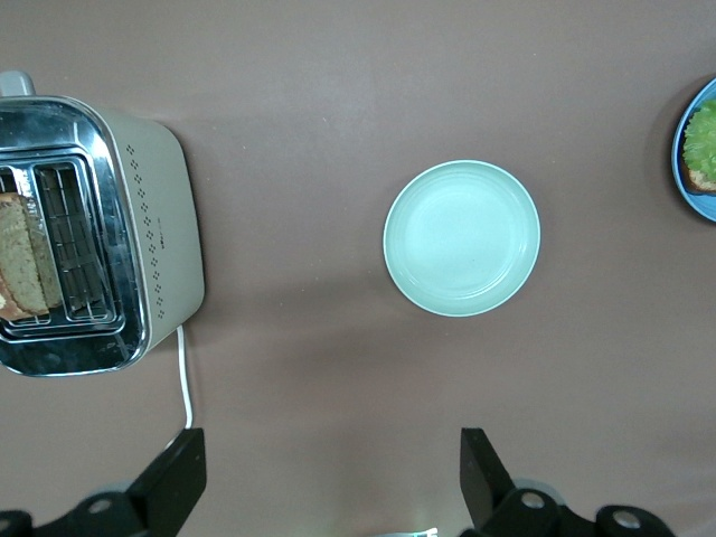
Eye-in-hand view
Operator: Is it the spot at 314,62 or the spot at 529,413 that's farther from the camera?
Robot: The spot at 529,413
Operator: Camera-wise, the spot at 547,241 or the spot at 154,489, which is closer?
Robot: The spot at 154,489
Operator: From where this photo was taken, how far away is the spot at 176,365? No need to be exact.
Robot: Roughly 23 inches
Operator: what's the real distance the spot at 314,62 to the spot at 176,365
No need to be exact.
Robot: Roughly 17 inches
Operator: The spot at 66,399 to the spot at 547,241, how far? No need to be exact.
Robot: Roughly 27 inches
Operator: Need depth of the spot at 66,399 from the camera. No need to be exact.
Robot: Roughly 24 inches
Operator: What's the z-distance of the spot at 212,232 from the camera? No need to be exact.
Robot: Roughly 22 inches
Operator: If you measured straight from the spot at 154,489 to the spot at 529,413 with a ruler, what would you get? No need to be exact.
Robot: Roughly 24 inches
